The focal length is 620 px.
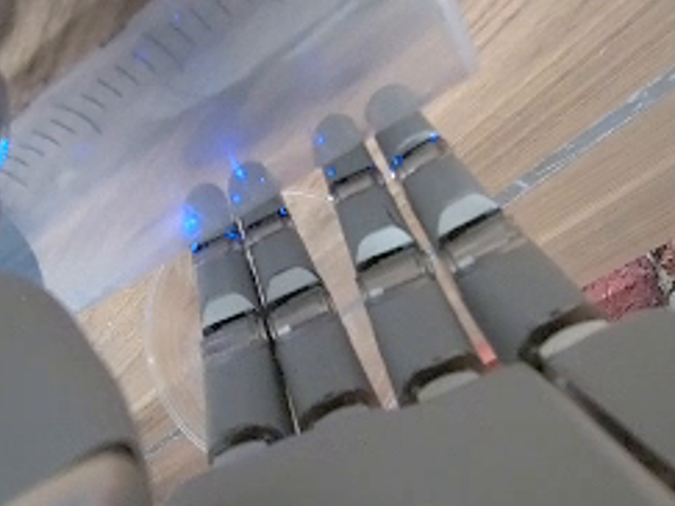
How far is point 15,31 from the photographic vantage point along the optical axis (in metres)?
0.133

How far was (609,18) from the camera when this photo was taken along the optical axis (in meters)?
0.222

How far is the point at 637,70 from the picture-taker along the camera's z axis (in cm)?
26.1

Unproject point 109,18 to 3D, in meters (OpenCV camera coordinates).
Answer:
(-0.054, -0.050, 0.140)

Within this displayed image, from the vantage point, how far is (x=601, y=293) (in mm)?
581

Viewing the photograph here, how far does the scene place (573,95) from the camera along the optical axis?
0.259m

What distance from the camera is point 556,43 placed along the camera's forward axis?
222mm

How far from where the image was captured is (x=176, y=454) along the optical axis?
1.968ft

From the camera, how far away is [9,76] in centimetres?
14.1

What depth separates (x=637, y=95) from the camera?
280 millimetres

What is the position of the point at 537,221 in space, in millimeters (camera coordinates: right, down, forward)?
(110, -16, 373)
